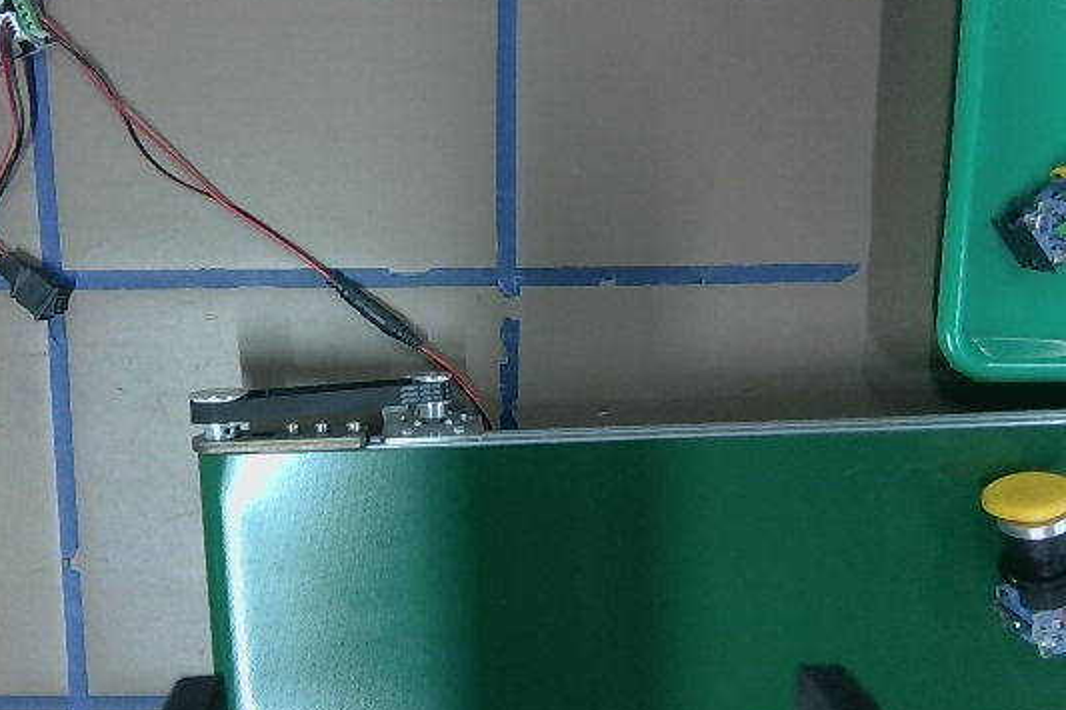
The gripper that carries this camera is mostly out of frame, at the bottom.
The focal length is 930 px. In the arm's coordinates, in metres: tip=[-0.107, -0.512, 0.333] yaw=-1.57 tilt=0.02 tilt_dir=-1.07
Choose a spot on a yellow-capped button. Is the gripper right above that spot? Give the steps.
Yellow-capped button: pixel (1029, 499)
Spot straight below the gripper: (451, 411)
Gap right in the picture: about 0.260 m
Gap up in the picture: about -0.039 m
Picture right, in the arm's axes = (cos(yaw), sin(yaw)) = (cos(-1.57), sin(-1.57)) = (0.001, -1.000)
Picture up, in the arm's axes = (-sin(yaw), cos(yaw)) = (1.000, 0.001)
Move = gap right * picture right + gap up * picture up = 0.260 * (0.001, -1.000) + (-0.039) * (1.000, 0.001) = (-0.039, -0.260) m
Target = tip + move = (-0.107, -0.512) + (-0.039, -0.260) = (-0.146, -0.772) m
Distance to move = sqrt((-0.039)^2 + (-0.260)^2) = 0.263 m
Lined up (within 0.02 m)? 0.263 >= 0.02, so no
